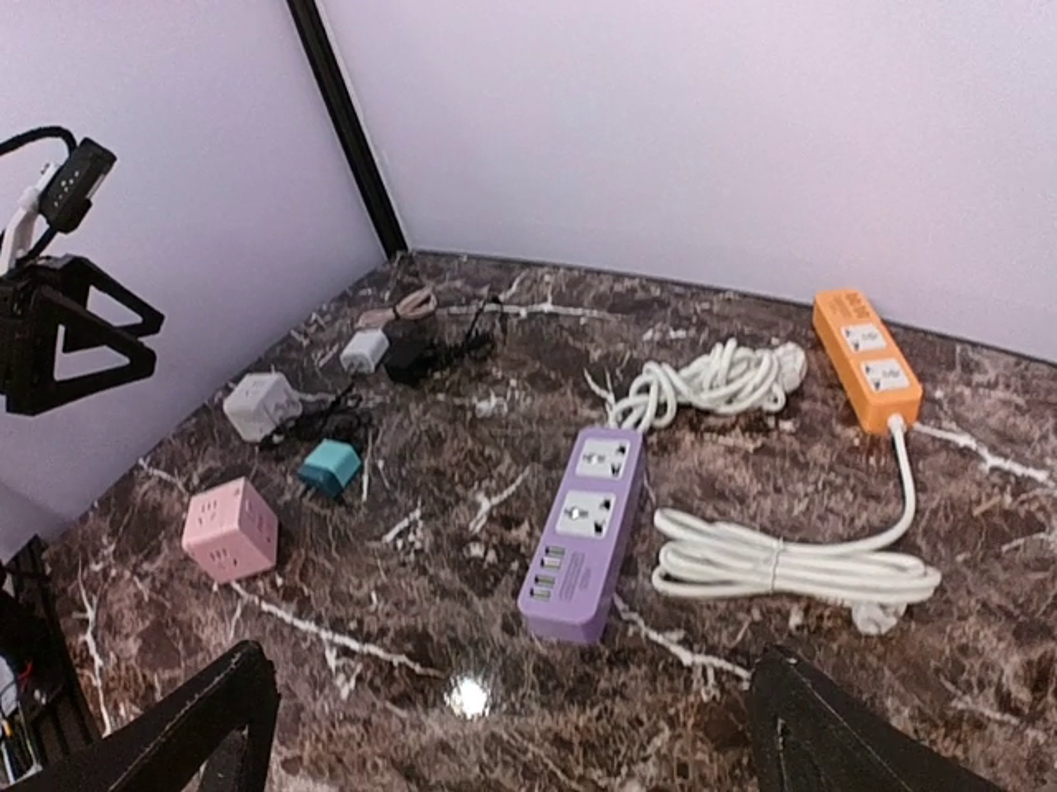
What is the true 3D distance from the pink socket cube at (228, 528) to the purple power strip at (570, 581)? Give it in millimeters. approx. 264 millimeters
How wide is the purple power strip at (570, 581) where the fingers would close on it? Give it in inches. approx. 2.0 inches
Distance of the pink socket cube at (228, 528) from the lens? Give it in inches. approx. 15.5 inches
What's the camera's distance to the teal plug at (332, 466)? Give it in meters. approx. 0.471 meters
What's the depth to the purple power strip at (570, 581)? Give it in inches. approx. 12.8 inches
